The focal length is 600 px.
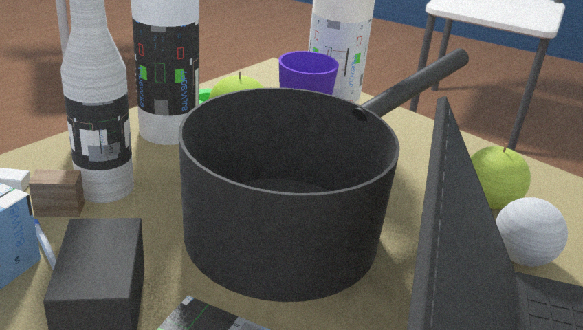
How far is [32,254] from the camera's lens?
530mm

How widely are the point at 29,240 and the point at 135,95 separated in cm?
188.5

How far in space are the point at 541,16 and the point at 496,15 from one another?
0.167 metres

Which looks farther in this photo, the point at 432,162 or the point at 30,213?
the point at 30,213

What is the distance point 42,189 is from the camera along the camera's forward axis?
0.579m

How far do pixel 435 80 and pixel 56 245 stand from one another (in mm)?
426

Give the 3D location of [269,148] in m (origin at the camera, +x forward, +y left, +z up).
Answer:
(0.659, 0.025, 0.018)

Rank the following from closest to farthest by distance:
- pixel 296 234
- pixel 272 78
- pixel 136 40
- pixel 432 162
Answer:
pixel 432 162 < pixel 296 234 < pixel 136 40 < pixel 272 78

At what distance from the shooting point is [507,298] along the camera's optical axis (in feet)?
1.594

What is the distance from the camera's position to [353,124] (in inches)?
24.28

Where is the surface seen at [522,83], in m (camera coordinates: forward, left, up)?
(2.757, -1.065, 0.376)

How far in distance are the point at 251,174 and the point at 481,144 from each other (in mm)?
330

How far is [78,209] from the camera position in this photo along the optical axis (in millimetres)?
596

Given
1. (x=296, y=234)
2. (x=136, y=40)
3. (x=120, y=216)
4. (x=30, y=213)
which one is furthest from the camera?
(x=136, y=40)

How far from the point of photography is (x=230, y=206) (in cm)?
47.8

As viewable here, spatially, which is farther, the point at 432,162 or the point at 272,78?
the point at 272,78

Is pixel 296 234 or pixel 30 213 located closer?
pixel 296 234

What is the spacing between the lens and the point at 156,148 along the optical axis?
2.379 ft

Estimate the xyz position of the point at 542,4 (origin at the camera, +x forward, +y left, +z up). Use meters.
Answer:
(2.206, -0.929, 0.593)

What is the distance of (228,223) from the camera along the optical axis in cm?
48.9

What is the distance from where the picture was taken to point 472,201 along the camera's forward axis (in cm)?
46.8

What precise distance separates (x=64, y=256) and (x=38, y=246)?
4.56 inches

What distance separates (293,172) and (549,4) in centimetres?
190.8
